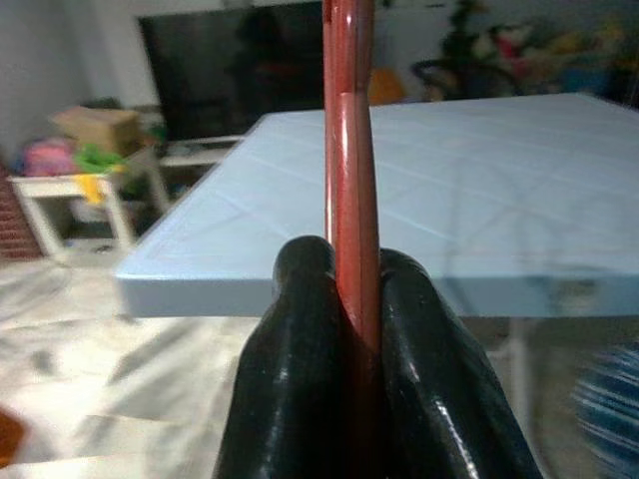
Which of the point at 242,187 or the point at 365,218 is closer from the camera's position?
the point at 365,218

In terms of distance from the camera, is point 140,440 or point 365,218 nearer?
point 365,218

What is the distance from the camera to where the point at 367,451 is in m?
0.06

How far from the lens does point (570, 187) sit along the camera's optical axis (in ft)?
1.50

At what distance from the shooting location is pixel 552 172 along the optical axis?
501 millimetres

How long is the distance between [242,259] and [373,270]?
0.957 feet

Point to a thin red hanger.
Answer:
[349,180]

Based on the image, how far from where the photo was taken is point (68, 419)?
1106mm

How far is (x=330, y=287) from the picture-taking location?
0.07 meters

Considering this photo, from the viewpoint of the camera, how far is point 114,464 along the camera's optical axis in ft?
3.21

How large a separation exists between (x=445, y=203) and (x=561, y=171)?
18.6cm

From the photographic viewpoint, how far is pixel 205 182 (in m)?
0.56

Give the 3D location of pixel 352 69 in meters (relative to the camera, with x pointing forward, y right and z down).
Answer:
(0.101, 0.008, -0.043)

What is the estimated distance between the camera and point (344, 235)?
0.259ft

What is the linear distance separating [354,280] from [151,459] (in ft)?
3.73

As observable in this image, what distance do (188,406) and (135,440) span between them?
14.8 centimetres

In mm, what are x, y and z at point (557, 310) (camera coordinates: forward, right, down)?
(326, 192, 59)

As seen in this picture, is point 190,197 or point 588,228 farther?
point 190,197
